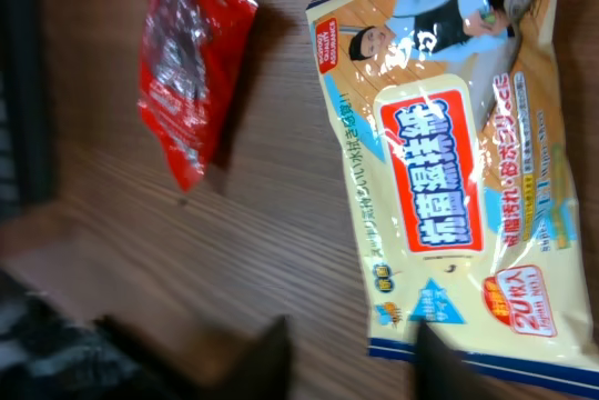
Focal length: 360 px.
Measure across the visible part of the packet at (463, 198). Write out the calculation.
Physical size ~ 11.9 cm
Edges: (351, 215), (572, 182)
Apparent size = sqrt((572 - 351)**2 + (215 - 182)**2) = 223 px
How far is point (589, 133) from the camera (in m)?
0.18
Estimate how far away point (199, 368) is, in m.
0.38
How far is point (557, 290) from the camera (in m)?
0.18
